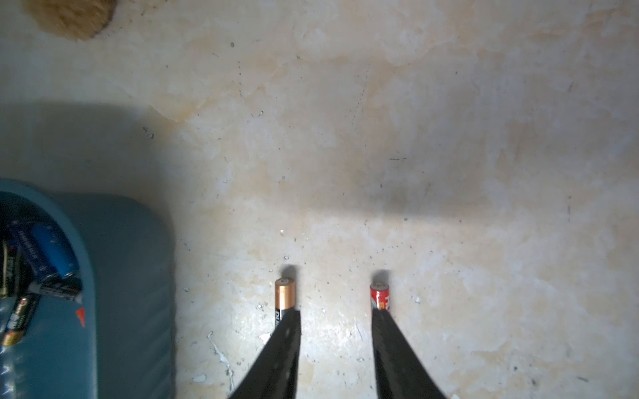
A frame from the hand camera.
- Looking at the image, is the red battery at (380, 296) situated on the gripper's left or right? Format: JSON
- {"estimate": "right"}
- Is the black-and-copper battery at (285, 296) located at the right of the gripper, in this picture? Format: JSON
- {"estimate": false}
- Is 60 mm more than the distance from the fingertips to the box at (120, 277)? Format: JSON
- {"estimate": false}
- In the direction the fingers point, how far is the red battery at (380, 296) ahead of the jaws? Answer in mm. Format: JSON
- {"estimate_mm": 49}
